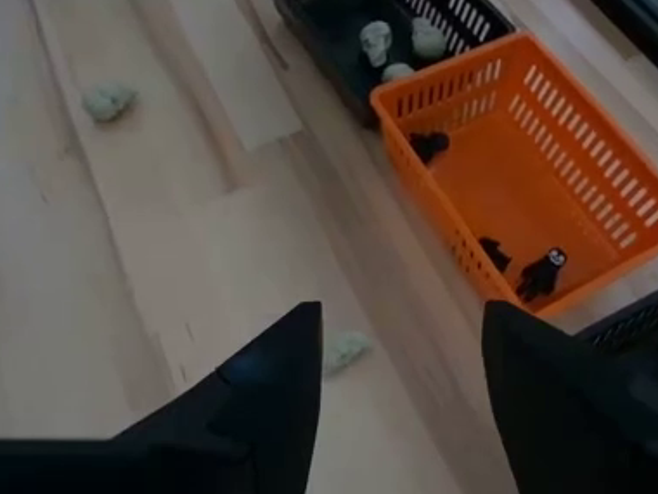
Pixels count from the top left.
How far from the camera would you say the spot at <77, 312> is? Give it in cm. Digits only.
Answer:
31.6
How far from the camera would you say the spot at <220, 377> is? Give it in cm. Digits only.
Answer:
7.5
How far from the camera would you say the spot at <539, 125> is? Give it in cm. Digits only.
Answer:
35.0
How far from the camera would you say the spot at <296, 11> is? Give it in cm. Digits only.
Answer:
35.9
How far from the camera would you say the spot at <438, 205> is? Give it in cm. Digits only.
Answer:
29.2
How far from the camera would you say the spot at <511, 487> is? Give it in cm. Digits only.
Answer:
27.7
